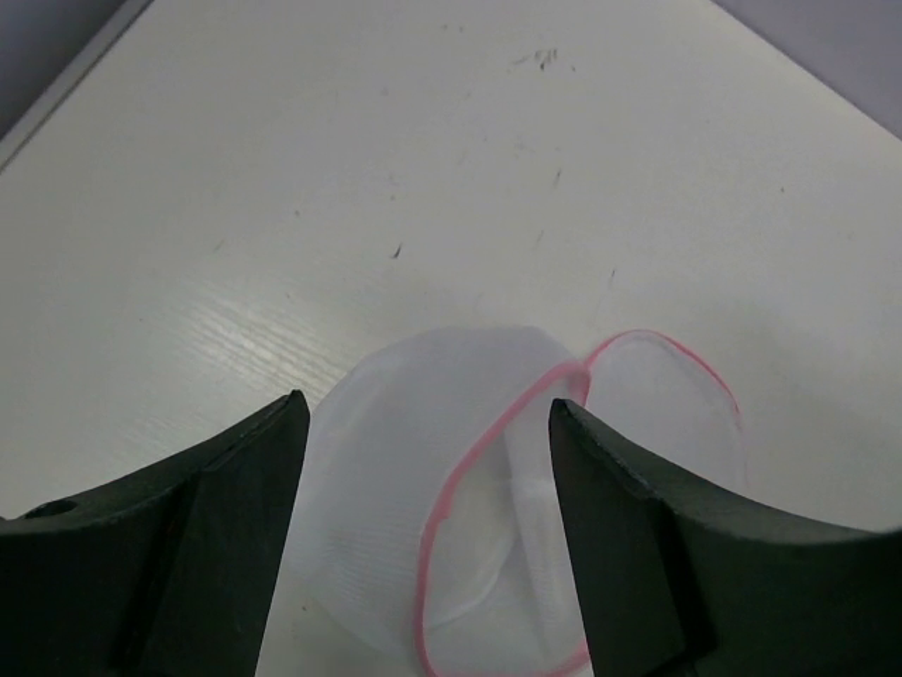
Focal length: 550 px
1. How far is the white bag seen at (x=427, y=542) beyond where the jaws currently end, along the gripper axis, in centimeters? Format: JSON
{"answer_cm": 3.9}
